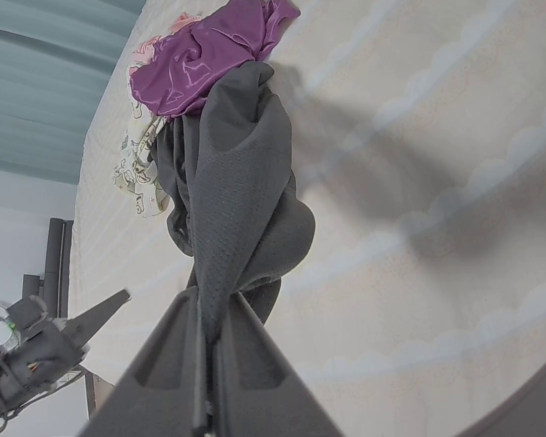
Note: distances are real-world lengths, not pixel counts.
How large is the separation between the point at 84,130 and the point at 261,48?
88.95 inches

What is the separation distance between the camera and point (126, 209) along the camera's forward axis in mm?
572

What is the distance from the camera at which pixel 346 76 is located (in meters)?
0.204

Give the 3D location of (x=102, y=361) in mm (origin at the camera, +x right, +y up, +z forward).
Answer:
(-452, -446, 614)

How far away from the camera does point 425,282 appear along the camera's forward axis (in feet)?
0.541

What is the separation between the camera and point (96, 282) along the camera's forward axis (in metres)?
0.724

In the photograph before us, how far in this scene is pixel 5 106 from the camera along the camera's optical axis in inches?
45.74

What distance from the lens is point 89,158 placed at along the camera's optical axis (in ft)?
3.783

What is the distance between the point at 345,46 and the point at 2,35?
6.475 feet

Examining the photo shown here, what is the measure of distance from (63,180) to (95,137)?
1.872 metres

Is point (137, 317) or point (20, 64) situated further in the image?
point (20, 64)

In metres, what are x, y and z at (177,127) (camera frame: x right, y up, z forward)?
(-0.130, 0.123, 0.323)

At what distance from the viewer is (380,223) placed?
188 millimetres

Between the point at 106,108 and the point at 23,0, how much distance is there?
2.970ft

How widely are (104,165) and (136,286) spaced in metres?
0.609

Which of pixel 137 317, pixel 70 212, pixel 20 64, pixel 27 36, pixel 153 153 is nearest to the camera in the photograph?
pixel 153 153

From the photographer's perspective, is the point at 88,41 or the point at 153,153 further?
the point at 88,41

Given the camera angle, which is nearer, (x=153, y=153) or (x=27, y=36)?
(x=153, y=153)

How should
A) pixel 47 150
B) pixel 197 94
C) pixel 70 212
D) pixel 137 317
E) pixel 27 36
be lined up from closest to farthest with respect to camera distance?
pixel 197 94, pixel 137 317, pixel 27 36, pixel 47 150, pixel 70 212

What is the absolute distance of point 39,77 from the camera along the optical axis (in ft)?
3.644

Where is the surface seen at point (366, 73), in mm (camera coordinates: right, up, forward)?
(83, 112, 192)

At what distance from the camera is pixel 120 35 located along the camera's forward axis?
3.682ft

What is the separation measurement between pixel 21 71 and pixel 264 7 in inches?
77.53
